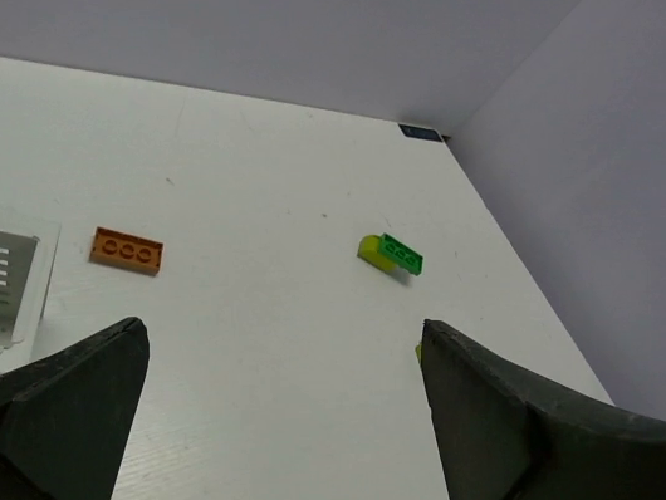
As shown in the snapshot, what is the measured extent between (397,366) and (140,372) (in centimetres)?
46.2

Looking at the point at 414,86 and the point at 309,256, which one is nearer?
the point at 309,256

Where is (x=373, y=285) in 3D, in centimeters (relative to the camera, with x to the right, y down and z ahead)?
(5.1, 4.6, 62.9)

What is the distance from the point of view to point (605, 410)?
0.082 metres

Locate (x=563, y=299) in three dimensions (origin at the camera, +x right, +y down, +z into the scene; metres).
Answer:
(0.399, 0.087, 0.877)

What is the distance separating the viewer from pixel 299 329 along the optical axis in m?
0.526

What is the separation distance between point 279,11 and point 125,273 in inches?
15.36

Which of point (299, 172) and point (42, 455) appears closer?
point (42, 455)

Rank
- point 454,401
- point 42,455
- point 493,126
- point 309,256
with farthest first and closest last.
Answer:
point 493,126, point 309,256, point 454,401, point 42,455

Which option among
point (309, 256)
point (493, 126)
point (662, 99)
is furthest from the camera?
point (493, 126)

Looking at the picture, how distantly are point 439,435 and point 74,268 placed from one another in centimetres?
39.9

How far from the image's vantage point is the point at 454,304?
0.695 meters

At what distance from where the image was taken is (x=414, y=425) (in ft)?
1.747

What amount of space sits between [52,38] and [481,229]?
682 millimetres

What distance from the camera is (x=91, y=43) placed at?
1.834 ft

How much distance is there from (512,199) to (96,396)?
3.059 ft

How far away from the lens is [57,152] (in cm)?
48.9

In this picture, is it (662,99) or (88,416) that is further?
(662,99)

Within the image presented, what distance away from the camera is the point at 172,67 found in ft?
2.075

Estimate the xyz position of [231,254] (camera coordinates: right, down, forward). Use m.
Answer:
(-0.111, 0.005, 0.535)

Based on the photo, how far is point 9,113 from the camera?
486 mm

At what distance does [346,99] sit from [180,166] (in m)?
0.352

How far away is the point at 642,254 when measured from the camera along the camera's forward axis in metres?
0.786
